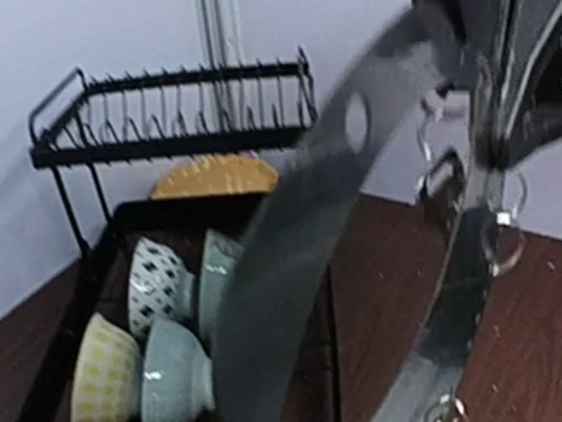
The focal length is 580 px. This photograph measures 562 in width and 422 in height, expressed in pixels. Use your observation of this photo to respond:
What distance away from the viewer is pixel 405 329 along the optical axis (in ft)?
2.03

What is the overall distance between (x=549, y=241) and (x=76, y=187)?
0.65 meters

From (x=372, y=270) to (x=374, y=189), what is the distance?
0.22 m

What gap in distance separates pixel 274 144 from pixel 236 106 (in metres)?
0.53

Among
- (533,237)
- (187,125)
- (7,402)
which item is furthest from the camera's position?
(187,125)

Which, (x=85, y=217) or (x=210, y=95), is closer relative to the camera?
(x=85, y=217)

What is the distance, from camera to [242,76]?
0.67m

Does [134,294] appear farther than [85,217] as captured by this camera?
No

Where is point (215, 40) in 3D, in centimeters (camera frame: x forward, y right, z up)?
(94.6, -10.9, 28.6)

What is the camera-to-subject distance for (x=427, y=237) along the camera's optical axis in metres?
0.76

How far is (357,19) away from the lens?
0.81m

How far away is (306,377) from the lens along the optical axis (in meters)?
0.56

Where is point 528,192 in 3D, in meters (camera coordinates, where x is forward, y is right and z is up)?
(0.757, 0.342, 0.028)

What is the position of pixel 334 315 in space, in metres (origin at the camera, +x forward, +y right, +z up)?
(0.650, 0.061, -0.118)

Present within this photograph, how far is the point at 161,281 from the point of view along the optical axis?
564 mm

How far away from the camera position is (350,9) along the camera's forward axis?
805 mm

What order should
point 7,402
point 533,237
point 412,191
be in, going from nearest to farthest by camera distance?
1. point 7,402
2. point 533,237
3. point 412,191

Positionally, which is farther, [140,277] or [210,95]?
[210,95]

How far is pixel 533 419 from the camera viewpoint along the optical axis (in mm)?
491

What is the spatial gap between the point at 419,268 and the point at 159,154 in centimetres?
36.8

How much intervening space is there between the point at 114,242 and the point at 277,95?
0.38m

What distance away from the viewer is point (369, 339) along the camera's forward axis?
610mm

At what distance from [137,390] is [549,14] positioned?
0.43 m
